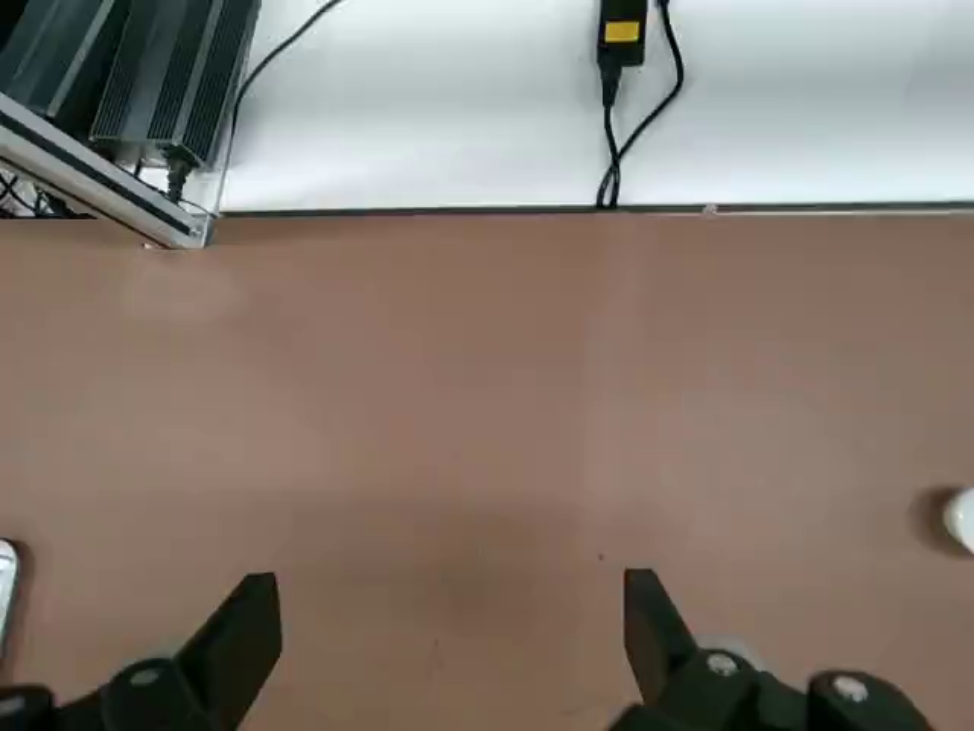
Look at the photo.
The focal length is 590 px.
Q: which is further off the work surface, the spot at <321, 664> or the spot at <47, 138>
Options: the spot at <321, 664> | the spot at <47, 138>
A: the spot at <47, 138>
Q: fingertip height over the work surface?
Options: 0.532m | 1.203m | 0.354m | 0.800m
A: 0.354m
